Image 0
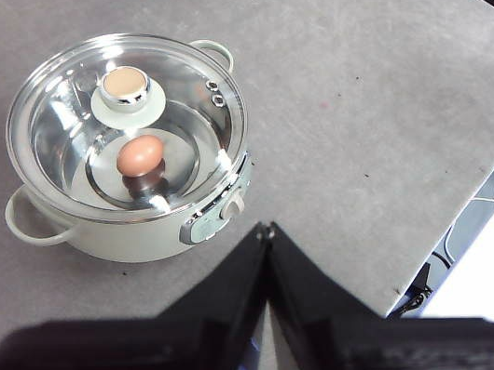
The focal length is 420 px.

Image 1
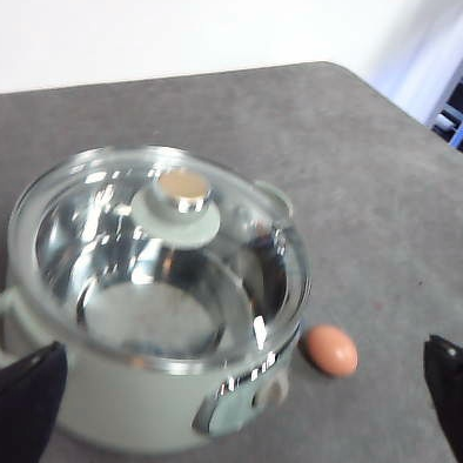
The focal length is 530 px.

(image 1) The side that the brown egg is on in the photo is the right.
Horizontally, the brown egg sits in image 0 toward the left.
